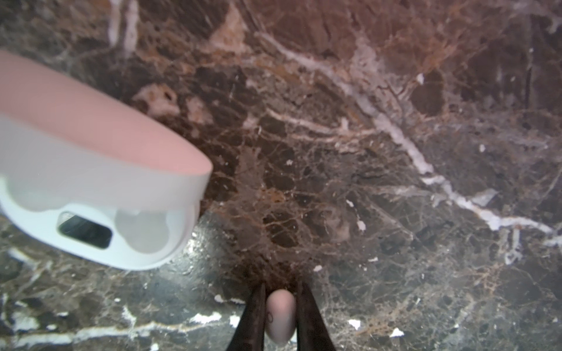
The camera depth at point [128, 221] is 6.5 cm.
As the crow flies, point [195, 119] to point [396, 80] is 8.4 cm.
The estimated distance from point [392, 25] to point [128, 221] is 11.8 cm.
